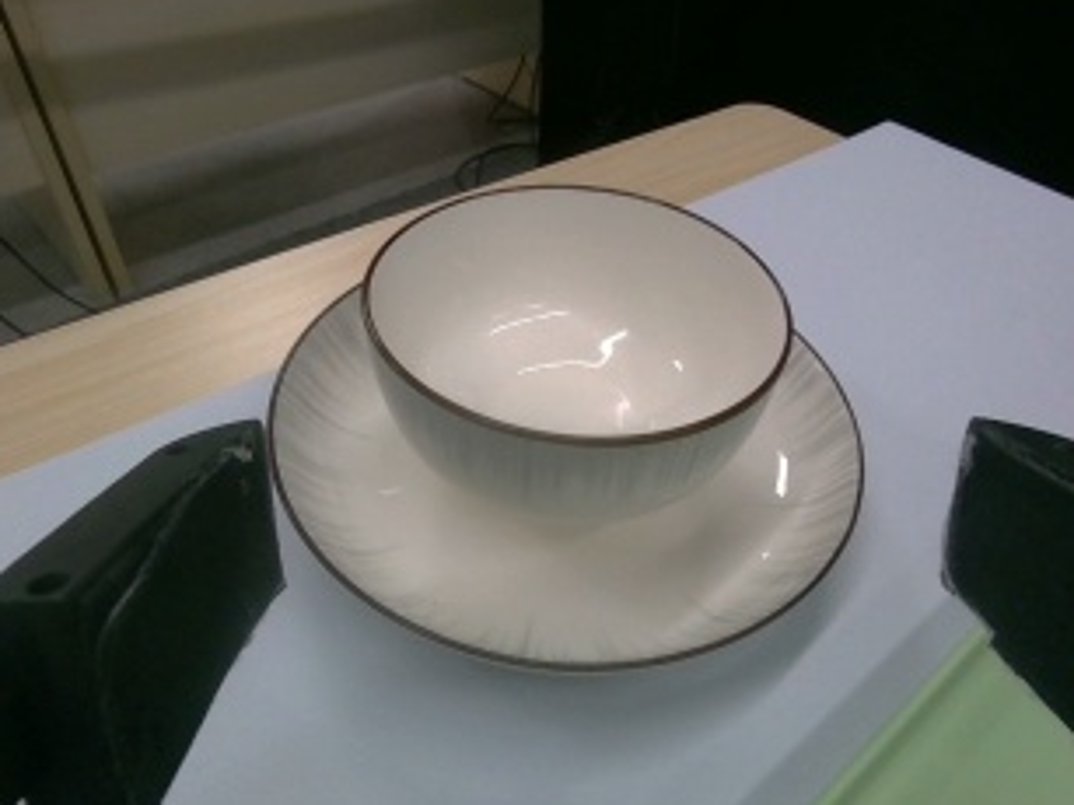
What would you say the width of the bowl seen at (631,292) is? Roughly 10.5 cm
